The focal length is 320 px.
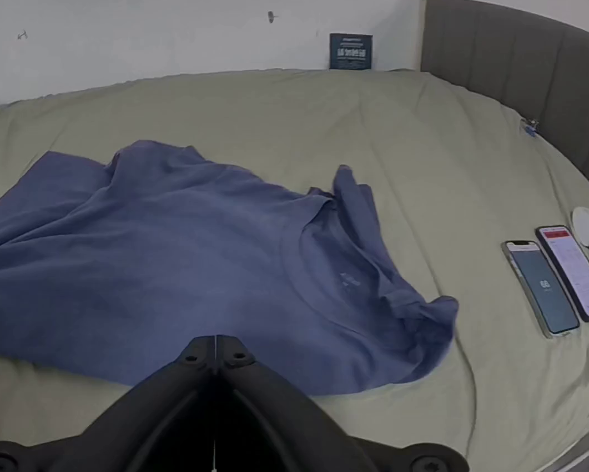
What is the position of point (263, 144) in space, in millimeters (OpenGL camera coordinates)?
(-49, 153, -515)

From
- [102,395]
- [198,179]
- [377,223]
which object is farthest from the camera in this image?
[198,179]

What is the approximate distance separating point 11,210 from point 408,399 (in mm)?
542

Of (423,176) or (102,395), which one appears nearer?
(102,395)

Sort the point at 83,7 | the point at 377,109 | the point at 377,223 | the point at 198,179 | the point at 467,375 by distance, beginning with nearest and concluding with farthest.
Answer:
the point at 467,375, the point at 377,223, the point at 198,179, the point at 377,109, the point at 83,7

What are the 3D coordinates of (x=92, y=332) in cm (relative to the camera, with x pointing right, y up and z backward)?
(-17.1, -9.1, -23.0)

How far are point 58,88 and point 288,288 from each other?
127.0cm

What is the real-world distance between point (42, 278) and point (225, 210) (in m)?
0.217

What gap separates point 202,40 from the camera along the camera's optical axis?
950 mm

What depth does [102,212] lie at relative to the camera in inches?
13.08

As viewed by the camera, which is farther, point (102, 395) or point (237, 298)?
point (237, 298)

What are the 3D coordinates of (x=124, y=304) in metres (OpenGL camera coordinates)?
(-0.151, -0.066, -0.253)

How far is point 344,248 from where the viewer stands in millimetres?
321

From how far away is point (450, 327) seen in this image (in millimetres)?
224

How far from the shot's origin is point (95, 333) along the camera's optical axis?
0.230m

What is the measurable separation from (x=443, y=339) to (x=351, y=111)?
54.8 centimetres

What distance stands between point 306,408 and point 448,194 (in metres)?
0.451

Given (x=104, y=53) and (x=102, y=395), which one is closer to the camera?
(x=102, y=395)

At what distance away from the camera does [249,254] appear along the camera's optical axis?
0.311m

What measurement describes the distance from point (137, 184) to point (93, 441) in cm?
39.0

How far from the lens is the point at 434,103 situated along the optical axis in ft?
2.379

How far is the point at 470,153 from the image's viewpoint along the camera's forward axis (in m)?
0.543

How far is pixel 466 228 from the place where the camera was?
15.59 inches
